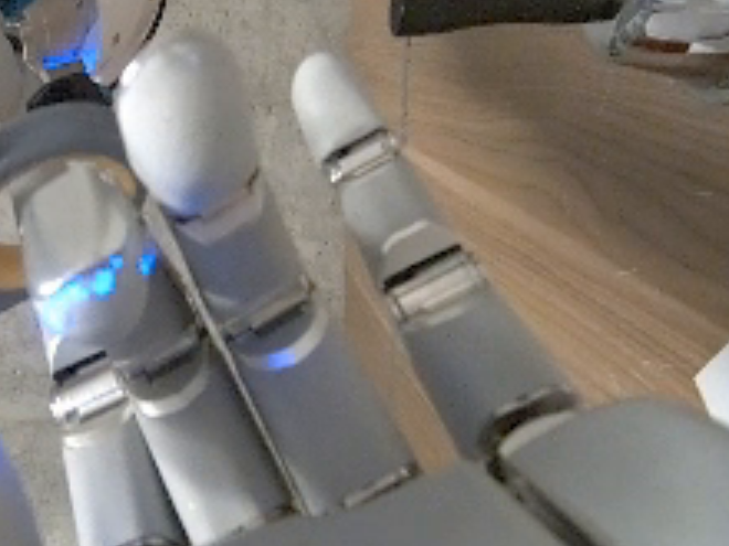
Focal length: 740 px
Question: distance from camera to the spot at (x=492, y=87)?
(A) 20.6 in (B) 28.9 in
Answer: (A) 20.6 in

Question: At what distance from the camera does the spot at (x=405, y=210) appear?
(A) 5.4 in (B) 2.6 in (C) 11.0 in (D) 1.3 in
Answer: (A) 5.4 in

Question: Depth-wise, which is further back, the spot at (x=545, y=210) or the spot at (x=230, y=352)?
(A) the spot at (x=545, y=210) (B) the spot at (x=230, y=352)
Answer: (A) the spot at (x=545, y=210)

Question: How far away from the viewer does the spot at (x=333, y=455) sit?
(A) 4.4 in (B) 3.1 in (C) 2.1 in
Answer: (A) 4.4 in

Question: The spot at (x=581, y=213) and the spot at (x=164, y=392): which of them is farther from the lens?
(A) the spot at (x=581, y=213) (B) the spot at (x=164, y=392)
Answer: (A) the spot at (x=581, y=213)

